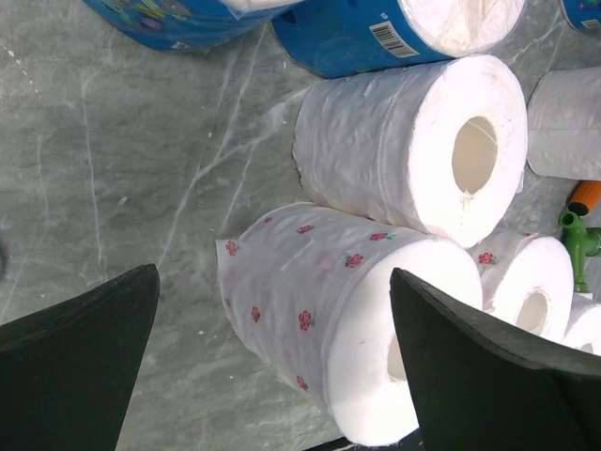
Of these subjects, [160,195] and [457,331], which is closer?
[457,331]

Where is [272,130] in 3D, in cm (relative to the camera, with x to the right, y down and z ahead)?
(-1.8, -6.2, 26.2)

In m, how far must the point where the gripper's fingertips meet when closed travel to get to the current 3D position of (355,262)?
0.05

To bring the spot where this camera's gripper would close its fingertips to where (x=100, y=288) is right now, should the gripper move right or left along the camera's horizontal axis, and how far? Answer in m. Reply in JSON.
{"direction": "left", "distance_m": 0.047}

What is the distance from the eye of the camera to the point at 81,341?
93 millimetres

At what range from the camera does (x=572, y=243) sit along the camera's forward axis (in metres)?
0.50

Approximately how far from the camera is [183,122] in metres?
0.23

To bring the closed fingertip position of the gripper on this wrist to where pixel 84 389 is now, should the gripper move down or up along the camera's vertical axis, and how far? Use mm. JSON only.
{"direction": "down", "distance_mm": 21}

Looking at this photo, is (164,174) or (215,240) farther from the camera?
(215,240)

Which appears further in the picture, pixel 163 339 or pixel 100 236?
pixel 163 339

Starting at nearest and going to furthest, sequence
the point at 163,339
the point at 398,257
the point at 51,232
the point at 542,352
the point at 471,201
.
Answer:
the point at 542,352 → the point at 398,257 → the point at 51,232 → the point at 471,201 → the point at 163,339

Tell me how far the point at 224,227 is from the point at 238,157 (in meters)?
0.04

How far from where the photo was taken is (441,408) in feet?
0.33

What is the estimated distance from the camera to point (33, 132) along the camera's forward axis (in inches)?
7.50

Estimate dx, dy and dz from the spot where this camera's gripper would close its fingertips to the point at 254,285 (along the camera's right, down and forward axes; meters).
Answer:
(-0.015, 0.015, 0.078)

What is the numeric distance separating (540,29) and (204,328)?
42.2 cm

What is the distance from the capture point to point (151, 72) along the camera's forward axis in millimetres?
215

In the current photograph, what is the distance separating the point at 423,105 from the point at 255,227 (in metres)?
0.12

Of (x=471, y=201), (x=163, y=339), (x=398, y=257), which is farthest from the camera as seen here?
(x=163, y=339)

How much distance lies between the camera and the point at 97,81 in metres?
0.20

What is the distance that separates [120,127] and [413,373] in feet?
0.61

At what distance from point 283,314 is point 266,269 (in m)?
0.03

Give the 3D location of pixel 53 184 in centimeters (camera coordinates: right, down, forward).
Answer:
(-12.5, -2.1, 19.9)

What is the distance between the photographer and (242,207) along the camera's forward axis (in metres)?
0.26

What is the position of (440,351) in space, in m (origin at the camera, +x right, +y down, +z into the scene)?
(0.035, 0.031, 0.101)

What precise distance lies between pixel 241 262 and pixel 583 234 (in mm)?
455

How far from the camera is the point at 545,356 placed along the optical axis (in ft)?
0.24
